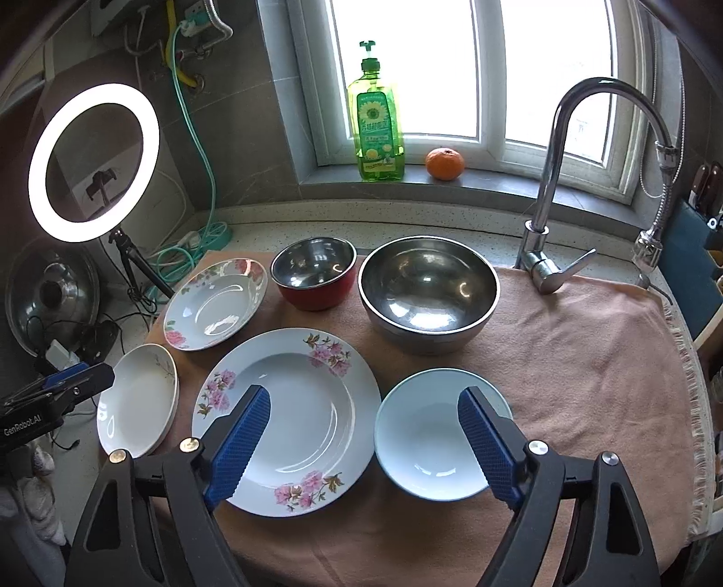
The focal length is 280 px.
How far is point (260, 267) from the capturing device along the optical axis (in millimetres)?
387

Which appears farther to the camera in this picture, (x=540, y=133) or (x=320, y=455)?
(x=540, y=133)

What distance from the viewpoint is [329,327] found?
33.8cm

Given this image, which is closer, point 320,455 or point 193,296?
point 320,455

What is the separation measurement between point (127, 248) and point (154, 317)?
0.500 ft

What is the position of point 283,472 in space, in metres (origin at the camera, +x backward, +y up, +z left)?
(-0.222, -0.147, 0.074)

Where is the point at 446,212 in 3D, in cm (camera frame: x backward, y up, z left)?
(-49.3, 19.4, -15.9)

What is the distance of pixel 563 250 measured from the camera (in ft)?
1.447

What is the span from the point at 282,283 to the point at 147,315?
1.270 feet

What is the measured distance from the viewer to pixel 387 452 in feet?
0.625

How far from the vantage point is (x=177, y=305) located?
36.9cm

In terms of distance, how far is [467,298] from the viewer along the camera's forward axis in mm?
288

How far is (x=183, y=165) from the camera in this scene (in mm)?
536

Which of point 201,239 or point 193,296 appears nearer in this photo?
point 193,296

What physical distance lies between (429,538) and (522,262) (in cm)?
37.5

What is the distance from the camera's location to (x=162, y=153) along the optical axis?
0.485 metres

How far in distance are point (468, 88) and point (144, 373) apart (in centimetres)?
78.6

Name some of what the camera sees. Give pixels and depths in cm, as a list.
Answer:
- whole tap (545, 187): 27.2 cm
- pinkish cloth (588, 361): 25.3 cm
